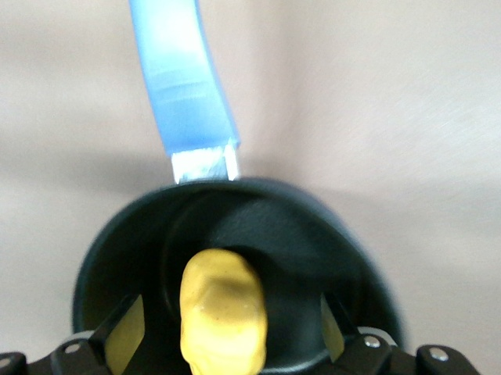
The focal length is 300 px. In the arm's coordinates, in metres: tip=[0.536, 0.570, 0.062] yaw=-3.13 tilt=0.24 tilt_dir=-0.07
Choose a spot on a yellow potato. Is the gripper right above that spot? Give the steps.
Yellow potato: pixel (224, 312)
Going straight down, the gripper lands at: (244, 280)
Gap right in the picture ≈ -0.008 m
Gap up in the picture ≈ -0.014 m
Picture right, in the arm's axes = (cos(yaw), sin(yaw)) = (cos(-3.13), sin(-3.13)) = (-1.000, -0.012)
Picture up, in the arm's axes = (-sin(yaw), cos(yaw)) = (0.012, -1.000)
Move = gap right × picture right + gap up × picture up = -0.008 × (-1.000, -0.012) + (-0.014) × (0.012, -1.000) = (0.008, 0.014) m
New position = tip + move = (0.536, 0.570) + (0.008, 0.014) = (0.544, 0.584) m
Length of the move = √(0.008² + 0.014²) = 0.016 m
Lined up (within 0.02 m)? 0.016 < 0.02, so yes
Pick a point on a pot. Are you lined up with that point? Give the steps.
Pot: pixel (314, 233)
Going straight down, the gripper lands at: (244, 280)
Gap right in the picture ≈ 0.042 m
Gap up in the picture ≈ 0.023 m
Picture right, in the arm's axes = (cos(yaw), sin(yaw)) = (cos(-3.13), sin(-3.13)) = (-1.000, -0.012)
Picture up, in the arm's axes = (-sin(yaw), cos(yaw)) = (0.012, -1.000)
Move = gap right × picture right + gap up × picture up = 0.042 × (-1.000, -0.012) + 0.023 × (0.012, -1.000) = (-0.042, -0.024) m
New position = tip + move = (0.536, 0.570) + (-0.042, -0.024) = (0.494, 0.546) m
Length of the move = √((-0.042)² + (-0.024)²) = 0.048 m
Lined up (within 0.02 m)? 0.048 ≥ 0.02, so no
